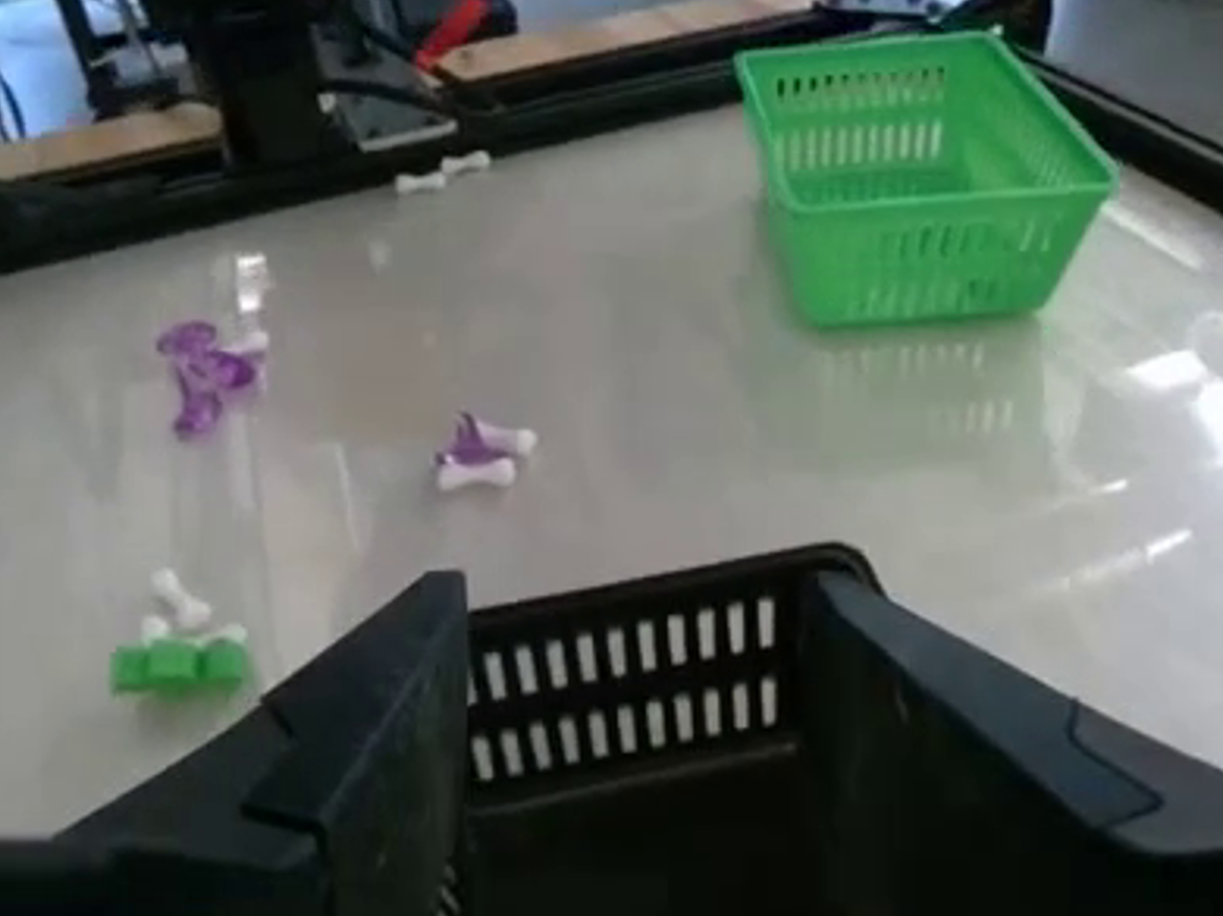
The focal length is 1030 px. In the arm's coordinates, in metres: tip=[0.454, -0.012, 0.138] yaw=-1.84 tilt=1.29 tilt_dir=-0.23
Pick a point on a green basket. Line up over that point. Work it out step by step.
Green basket: at (926, 130)
Where the gripper would land: below the picture
Gap right in the picture: about 0.141 m
Gap up in the picture: about 0.378 m
Picture right, in the arm's axes = (cos(yaw), sin(yaw)) = (cos(-1.84), sin(-1.84)) = (-0.266, -0.964)
Picture up, in the arm's axes = (-sin(yaw), cos(yaw)) = (0.964, -0.266)
Move = gap right * picture right + gap up * picture up = 0.141 * (-0.266, -0.964) + 0.378 * (0.964, -0.266) = (0.327, -0.236) m
Target = tip + move = (0.454, -0.012) + (0.327, -0.236) = (0.781, -0.248) m
Distance to move = sqrt(0.327^2 + (-0.236)^2) = 0.403 m
Lined up before the move (within 0.02 m)? 0.403 >= 0.02, so no
